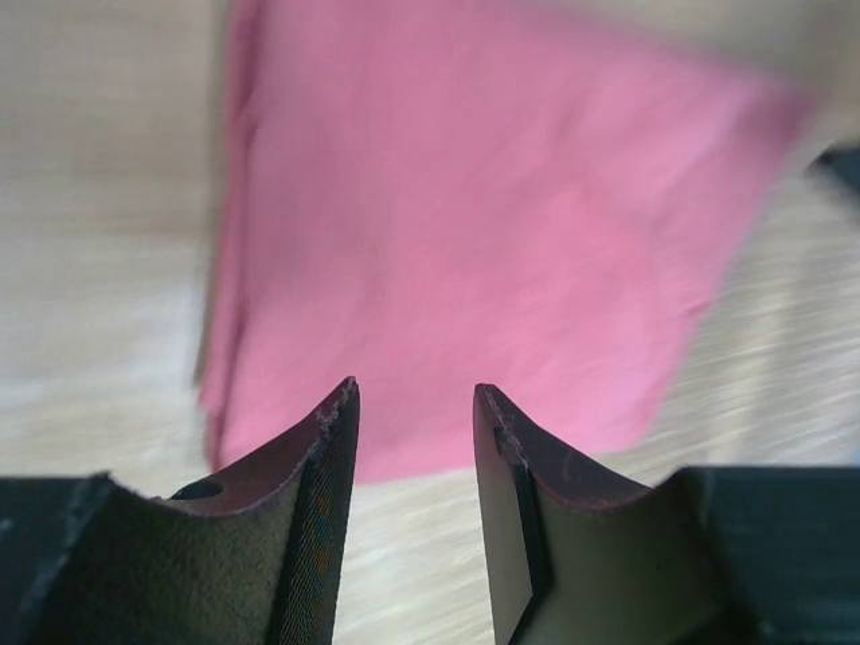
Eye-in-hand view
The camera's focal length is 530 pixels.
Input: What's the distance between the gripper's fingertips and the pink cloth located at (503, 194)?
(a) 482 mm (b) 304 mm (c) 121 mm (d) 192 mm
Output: c
